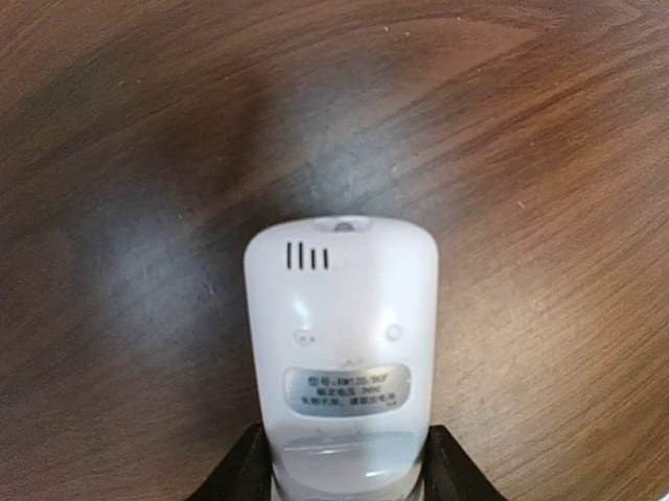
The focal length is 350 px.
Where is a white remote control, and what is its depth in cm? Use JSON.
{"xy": [340, 344], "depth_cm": 7.1}
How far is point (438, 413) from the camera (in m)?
0.107
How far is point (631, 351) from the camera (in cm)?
11.0
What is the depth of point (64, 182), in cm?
9.5
